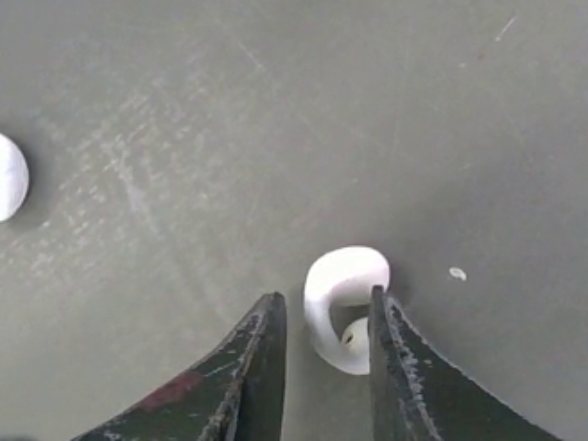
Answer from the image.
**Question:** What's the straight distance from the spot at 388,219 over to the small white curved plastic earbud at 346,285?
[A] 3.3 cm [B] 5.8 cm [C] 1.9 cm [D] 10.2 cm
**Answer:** C

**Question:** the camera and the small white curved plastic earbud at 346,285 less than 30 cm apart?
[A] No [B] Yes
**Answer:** B

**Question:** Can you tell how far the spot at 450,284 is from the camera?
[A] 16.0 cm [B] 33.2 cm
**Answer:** A

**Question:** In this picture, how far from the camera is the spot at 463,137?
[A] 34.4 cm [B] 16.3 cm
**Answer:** B

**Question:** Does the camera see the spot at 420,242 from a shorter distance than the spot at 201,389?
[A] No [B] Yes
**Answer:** A

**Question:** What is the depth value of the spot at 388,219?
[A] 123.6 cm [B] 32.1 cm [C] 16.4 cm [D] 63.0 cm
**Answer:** C

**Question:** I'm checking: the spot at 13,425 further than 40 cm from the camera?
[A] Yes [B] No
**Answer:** B

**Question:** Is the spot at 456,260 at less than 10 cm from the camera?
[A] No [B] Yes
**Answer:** A

